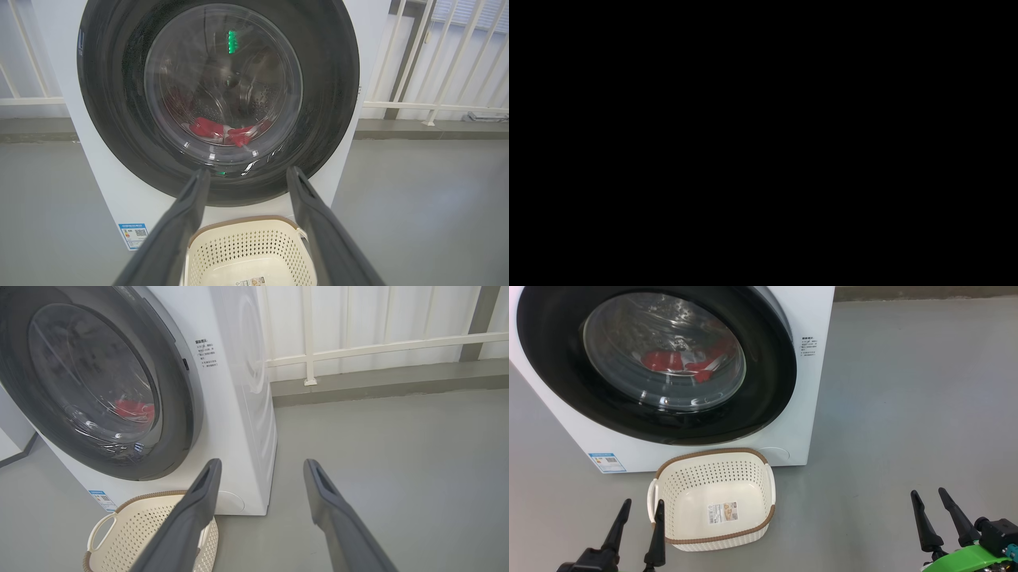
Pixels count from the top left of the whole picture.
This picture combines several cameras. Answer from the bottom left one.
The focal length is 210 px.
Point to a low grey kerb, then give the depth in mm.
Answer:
(387, 383), 952 mm

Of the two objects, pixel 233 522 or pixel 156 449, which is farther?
pixel 233 522

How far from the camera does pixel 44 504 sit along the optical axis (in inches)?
31.79

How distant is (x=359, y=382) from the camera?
1.02 metres

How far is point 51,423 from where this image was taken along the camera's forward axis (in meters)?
0.46

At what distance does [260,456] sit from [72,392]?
1.541 ft

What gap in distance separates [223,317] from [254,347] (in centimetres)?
17.1

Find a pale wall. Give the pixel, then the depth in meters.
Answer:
[366, 309], 0.925 meters

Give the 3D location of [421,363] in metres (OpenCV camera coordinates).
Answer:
(0.871, -0.344, 1.051)

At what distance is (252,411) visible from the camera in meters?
0.47

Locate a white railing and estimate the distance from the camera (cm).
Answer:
(391, 347), 95.8 cm

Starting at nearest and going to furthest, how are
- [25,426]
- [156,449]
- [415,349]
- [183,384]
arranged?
[183,384], [156,449], [415,349], [25,426]

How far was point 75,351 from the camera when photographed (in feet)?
1.42

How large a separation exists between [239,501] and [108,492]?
403mm

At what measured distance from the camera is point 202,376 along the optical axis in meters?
0.36

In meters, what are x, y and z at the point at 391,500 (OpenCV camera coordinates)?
(0.360, 0.186, 0.532)

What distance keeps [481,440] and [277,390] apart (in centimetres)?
80.8

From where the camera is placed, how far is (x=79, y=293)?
298mm

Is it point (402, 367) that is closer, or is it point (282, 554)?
point (282, 554)

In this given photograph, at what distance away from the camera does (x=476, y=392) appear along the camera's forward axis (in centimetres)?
86.3
